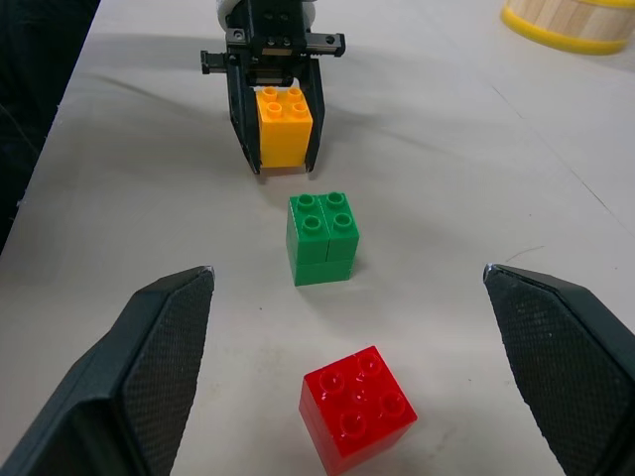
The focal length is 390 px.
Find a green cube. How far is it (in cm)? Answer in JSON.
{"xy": [340, 220], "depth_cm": 18.3}
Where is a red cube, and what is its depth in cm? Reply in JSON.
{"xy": [355, 412], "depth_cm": 12.4}
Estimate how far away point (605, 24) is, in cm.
45.2
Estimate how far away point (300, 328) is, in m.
0.180
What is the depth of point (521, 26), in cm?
46.9
